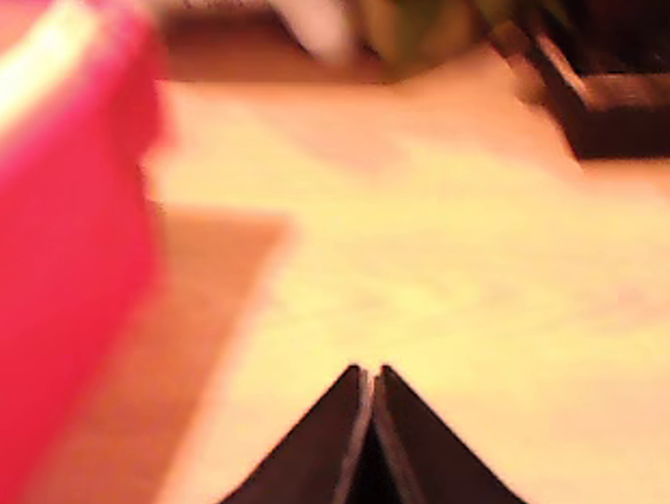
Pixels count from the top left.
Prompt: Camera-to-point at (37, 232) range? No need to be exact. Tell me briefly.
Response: About 0.28 m.

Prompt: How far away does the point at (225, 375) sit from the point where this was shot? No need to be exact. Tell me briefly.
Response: It's about 0.35 m away.

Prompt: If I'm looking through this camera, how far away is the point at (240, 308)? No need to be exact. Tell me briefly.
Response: About 0.38 m.

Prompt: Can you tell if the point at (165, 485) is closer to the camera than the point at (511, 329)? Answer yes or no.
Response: Yes.

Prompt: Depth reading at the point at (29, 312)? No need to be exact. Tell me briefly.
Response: It's 0.29 m away.

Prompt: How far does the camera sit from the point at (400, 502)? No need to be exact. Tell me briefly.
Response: I'd estimate 0.10 m.

